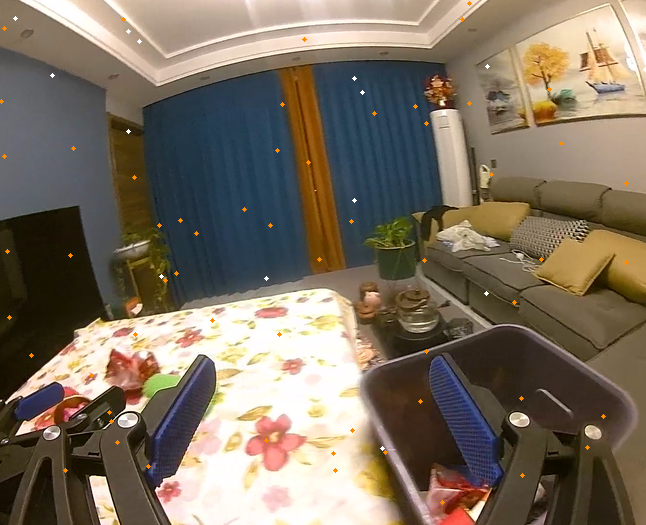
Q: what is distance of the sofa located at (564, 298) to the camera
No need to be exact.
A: 1.1 m
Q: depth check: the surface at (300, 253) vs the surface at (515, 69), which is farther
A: the surface at (300, 253)
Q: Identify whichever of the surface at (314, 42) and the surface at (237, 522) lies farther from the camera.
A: the surface at (314, 42)
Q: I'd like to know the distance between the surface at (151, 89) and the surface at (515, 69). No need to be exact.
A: 3.5 m
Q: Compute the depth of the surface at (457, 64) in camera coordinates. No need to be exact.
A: 2.7 m
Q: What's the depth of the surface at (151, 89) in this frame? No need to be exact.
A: 2.3 m
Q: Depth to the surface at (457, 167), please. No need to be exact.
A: 2.8 m
